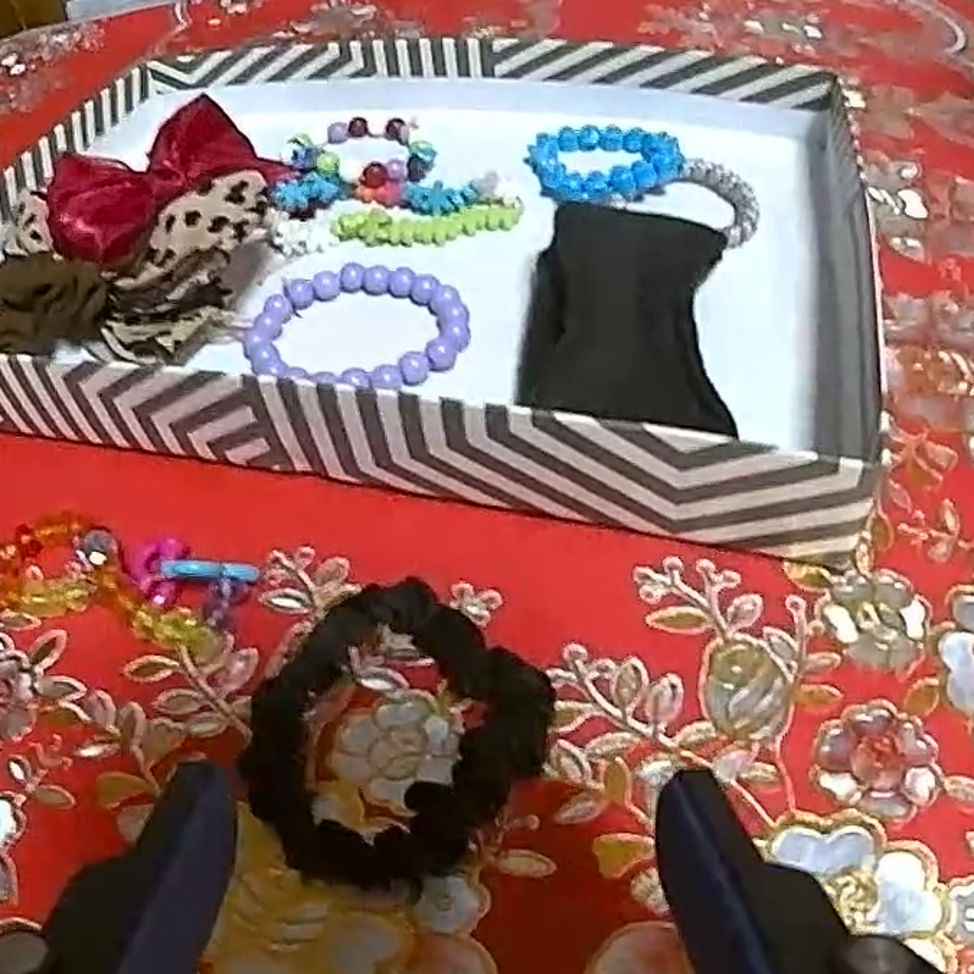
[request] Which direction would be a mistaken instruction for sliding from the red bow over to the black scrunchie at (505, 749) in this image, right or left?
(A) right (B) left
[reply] B
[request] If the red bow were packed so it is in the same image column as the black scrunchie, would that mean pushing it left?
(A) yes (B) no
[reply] B
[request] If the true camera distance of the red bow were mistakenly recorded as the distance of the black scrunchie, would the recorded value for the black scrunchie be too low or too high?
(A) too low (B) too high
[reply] B
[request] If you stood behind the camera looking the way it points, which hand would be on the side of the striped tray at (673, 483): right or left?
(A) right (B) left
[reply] A
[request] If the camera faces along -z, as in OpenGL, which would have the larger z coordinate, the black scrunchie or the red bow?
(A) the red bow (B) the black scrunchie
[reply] B
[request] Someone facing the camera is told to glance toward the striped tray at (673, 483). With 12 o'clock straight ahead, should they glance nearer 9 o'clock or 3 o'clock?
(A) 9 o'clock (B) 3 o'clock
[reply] A
